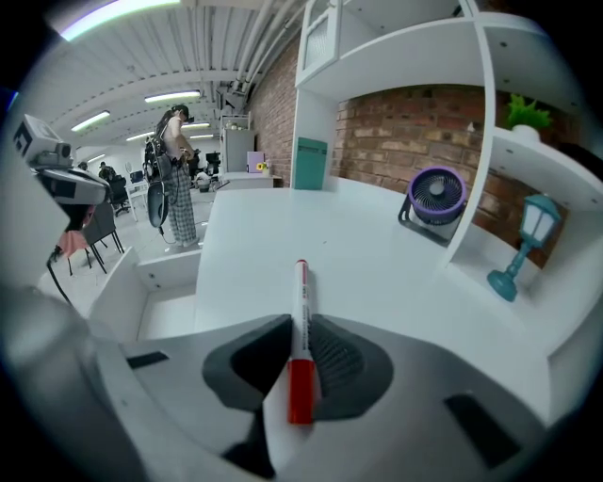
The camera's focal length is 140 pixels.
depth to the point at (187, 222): 133.8 centimeters.
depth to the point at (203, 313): 10.6 centimeters.
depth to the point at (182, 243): 139.7 centimeters.
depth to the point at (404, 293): 14.3 centimeters.
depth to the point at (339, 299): 13.5 centimeters.
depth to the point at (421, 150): 38.3 centimeters.
